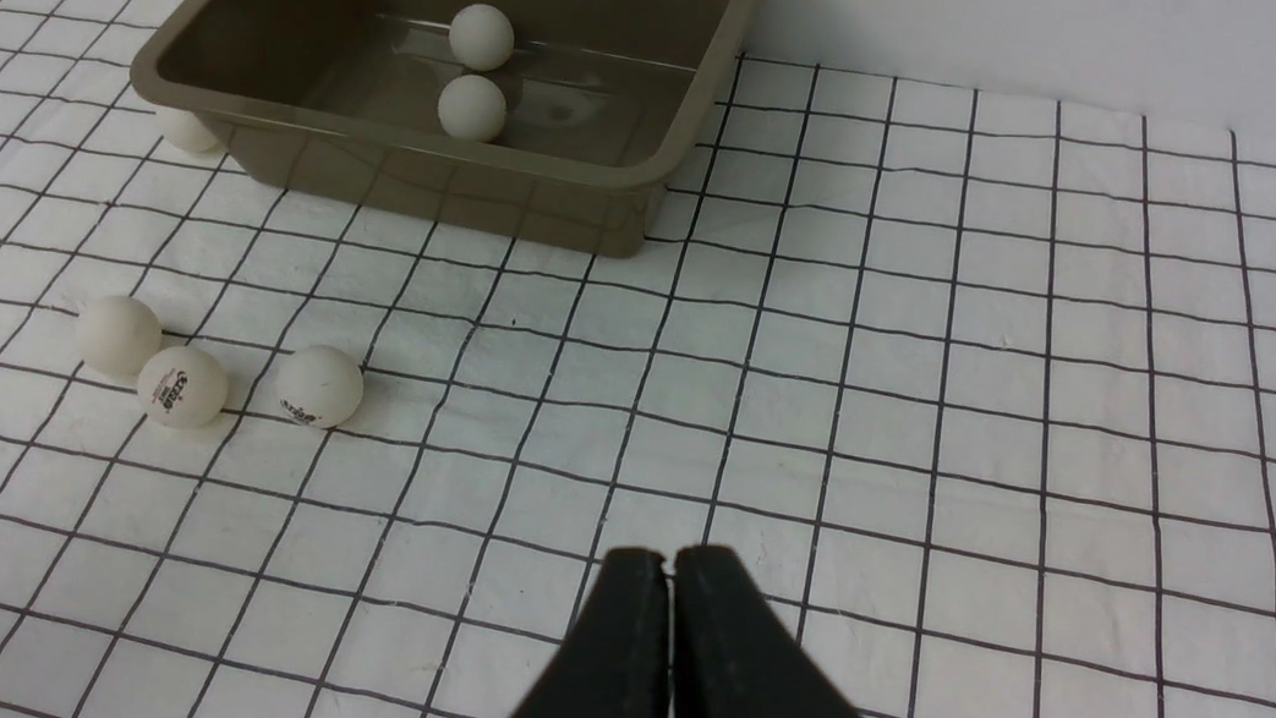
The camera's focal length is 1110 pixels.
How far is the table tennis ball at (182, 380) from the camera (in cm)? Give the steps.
Physical span ~ 4.0 cm
Edge pixels: (182, 346), (182, 428)
Span in pixels = 428 - 346 = 82 px
Distance from the camera = focal length * physical span / span in pixels = 1110 * 4.0 / 82 = 54.1 cm
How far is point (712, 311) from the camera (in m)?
0.58
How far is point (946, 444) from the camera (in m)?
0.52
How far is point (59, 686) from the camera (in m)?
0.47
